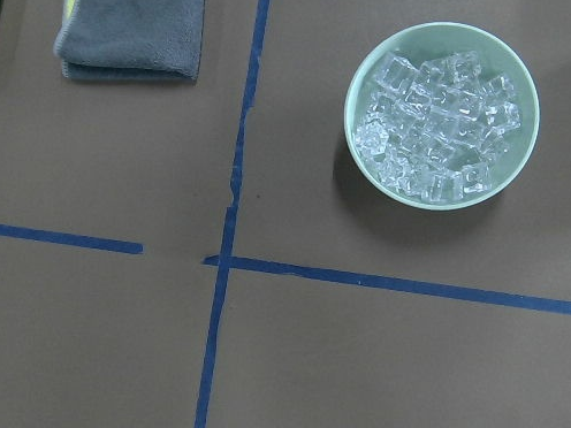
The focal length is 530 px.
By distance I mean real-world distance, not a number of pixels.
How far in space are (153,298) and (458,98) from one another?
0.29 meters

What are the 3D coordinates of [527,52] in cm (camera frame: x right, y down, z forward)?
(19.4, -13.0, 42.3)

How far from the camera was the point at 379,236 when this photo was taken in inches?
16.86

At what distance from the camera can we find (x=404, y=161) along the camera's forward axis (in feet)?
1.29

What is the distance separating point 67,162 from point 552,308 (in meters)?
0.42

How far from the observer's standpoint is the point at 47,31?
48.6 cm

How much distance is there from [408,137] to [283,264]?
0.14 meters

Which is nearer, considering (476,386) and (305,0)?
(476,386)

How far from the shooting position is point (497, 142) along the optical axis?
1.252 feet

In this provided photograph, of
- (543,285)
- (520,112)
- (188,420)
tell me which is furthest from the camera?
(188,420)

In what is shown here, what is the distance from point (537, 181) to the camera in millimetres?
414

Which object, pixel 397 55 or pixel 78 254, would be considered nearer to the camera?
pixel 397 55

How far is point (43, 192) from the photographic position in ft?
1.55

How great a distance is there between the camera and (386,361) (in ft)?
1.38

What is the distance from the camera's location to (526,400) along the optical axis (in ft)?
1.32

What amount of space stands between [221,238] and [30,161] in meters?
0.19

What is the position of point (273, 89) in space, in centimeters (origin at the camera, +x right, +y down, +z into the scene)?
(-1.0, -10.5, 45.1)

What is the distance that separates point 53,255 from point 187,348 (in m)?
0.14

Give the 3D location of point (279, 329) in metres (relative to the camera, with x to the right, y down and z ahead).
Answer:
(-0.005, 0.095, 0.434)

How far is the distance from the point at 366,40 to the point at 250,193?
6.29 inches

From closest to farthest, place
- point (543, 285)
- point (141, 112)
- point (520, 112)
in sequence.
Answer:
point (520, 112) < point (543, 285) < point (141, 112)

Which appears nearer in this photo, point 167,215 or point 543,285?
point 543,285

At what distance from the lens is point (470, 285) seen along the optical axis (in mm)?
415
